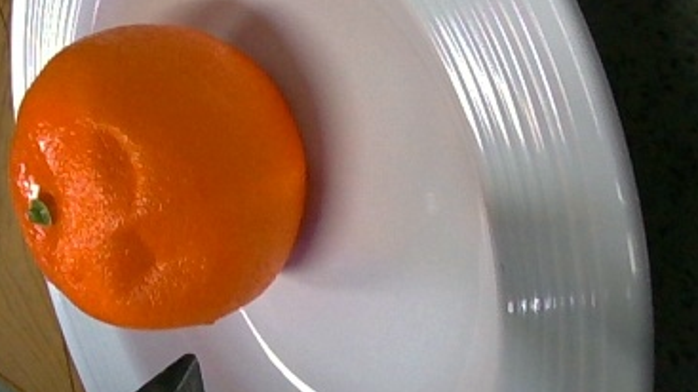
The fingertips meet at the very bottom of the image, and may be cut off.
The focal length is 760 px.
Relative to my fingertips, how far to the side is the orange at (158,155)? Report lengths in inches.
Left: 2.5 inches

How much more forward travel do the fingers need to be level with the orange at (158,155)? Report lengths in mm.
~62 millimeters

